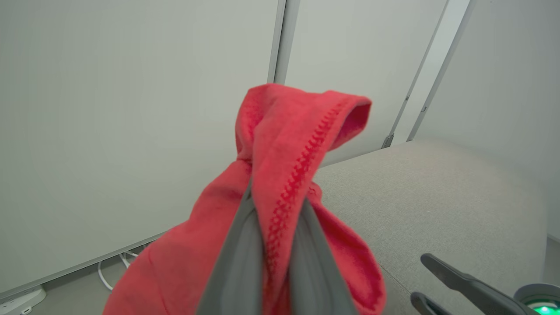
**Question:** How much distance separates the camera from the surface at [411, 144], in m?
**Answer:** Approximately 0.932 metres.

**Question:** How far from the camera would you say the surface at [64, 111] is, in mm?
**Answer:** Approximately 400 millimetres.

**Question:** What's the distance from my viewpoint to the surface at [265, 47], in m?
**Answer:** Approximately 0.613 metres.

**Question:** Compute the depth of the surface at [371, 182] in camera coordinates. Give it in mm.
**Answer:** Approximately 596 millimetres.

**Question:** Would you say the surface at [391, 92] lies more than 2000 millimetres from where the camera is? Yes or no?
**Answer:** No.

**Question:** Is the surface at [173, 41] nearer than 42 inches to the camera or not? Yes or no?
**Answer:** Yes.

